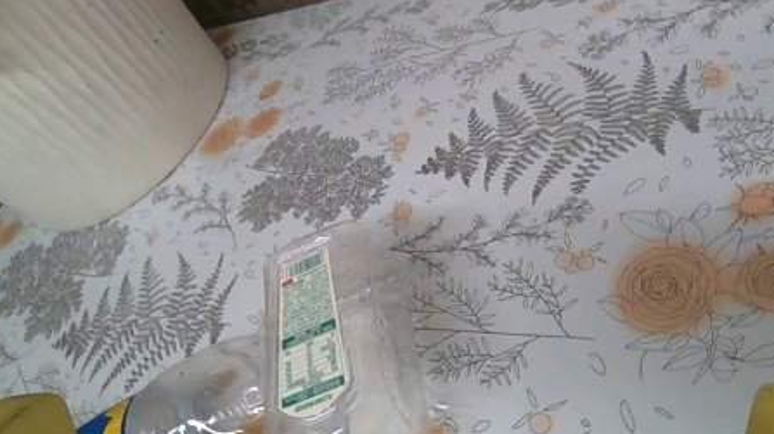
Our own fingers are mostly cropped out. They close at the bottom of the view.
> How much lateral travel brings the tool tip in line with the white label at (312,350)? Give it in centimeters. A rough figure will do. Just the number. Use signs: + is right.
-4
> If the end effector travels 10 cm straight along where it's pointed, does it stop short of the white label at (312,350)?
Yes.
